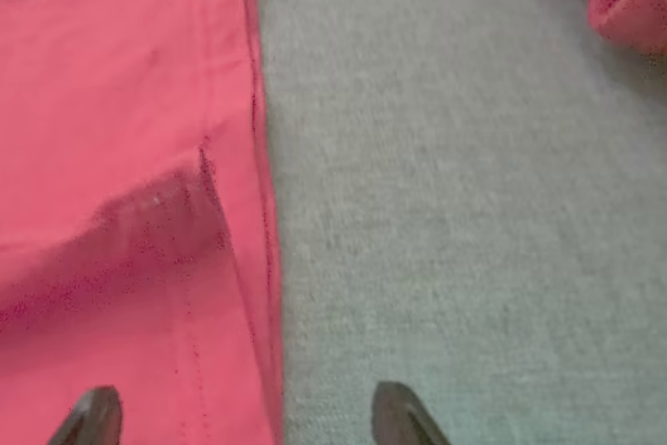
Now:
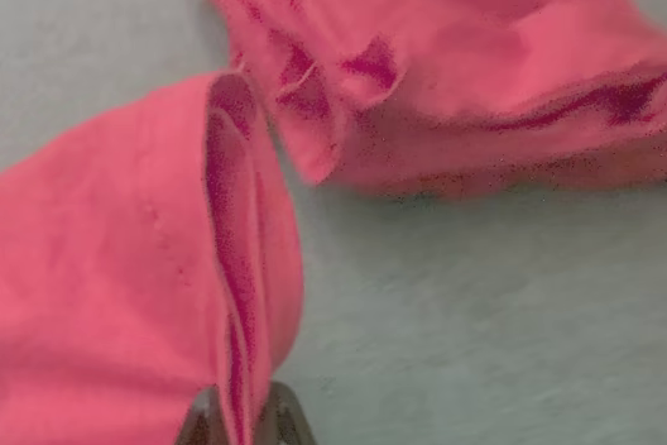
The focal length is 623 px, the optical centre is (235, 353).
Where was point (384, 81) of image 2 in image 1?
out of view
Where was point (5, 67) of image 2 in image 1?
[303, 4]
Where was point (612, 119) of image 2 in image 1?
out of view
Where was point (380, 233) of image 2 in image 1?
out of view
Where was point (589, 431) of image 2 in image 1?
out of view
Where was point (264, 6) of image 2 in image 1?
out of view
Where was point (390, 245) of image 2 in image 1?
out of view
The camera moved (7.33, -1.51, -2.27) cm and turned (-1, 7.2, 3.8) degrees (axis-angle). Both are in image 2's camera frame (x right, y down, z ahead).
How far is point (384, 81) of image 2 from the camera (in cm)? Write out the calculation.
In image 1: out of view, so can't triangulate
Depth ≈ 15.5 cm
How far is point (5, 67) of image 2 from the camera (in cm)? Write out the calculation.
In image 1: (303, 4)
Lens distortion: small
With the camera's turn undone = (303, 4) rotated by (1, -7.2, -3.8) degrees = (201, -10)
Disparity in x = 201 − 5 = 196 px
Pixels from centre = 201 − 235 = -34 px
Depth = (focal length × move right − pixels from centre × move ahead) ÷ disparity = (623 × 7.33 − (-34) × (-2.27)) ÷ 196 = (4566.59 − 77.18) ÷ 196 = 4489.41 ÷ 196 = 22.9 cm
